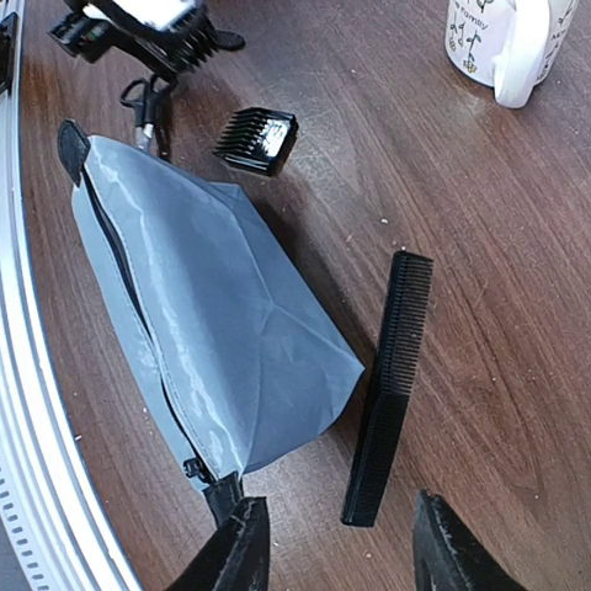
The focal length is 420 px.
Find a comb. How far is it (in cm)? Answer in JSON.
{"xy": [389, 381], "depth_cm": 24.3}
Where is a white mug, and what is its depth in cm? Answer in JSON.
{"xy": [491, 28], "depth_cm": 21.8}
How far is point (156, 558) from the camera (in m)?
0.24
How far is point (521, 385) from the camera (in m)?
0.23
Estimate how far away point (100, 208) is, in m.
0.19
